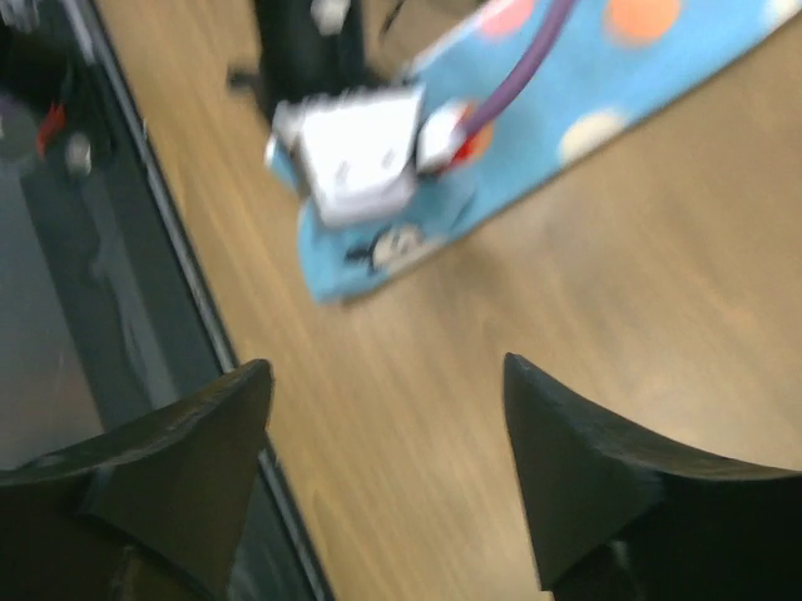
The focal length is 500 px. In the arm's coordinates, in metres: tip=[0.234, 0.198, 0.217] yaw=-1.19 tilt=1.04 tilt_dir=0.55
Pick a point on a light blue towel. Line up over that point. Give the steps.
Light blue towel: pixel (617, 65)
Spot straight below the gripper: (476, 370)
Gap right in the image ≈ 0.098 m
Gap up in the image ≈ 0.190 m
Image right, in the arm's axes = (cos(yaw), sin(yaw)) = (cos(-1.19), sin(-1.19)) = (0.372, -0.928)
Image up, in the arm's axes = (-sin(yaw), cos(yaw)) = (0.928, 0.372)
Move = gap right · image right + gap up · image up = 0.098 · (0.372, -0.928) + 0.190 · (0.928, 0.372) = (0.213, -0.020) m
New position = tip + move = (0.234, 0.198) + (0.213, -0.020) = (0.447, 0.178) m
Distance to move = √(0.213² + (-0.020)²) = 0.214 m
Lined up to begin with (within 0.02 m)? 0.214 ≥ 0.02, so no
